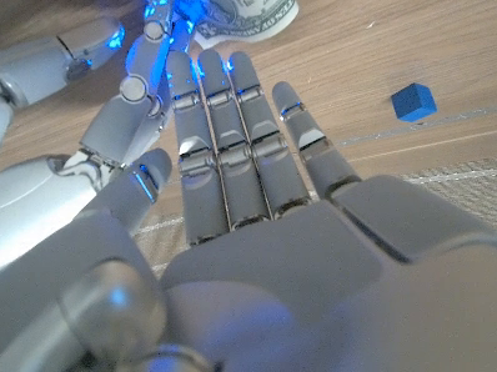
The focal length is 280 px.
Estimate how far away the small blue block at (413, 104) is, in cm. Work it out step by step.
Real size ~ 3.4 cm
Opposite edges: (406, 86), (420, 119)
Size in the image = sqrt((420 - 406)**2 + (119 - 86)**2) = 36 px
Depth = focal length * real size / size in the image = 280 * 3.4 / 36 = 26.4 cm
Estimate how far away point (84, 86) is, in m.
0.23
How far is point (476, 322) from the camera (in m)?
0.04
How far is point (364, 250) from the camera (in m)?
0.06
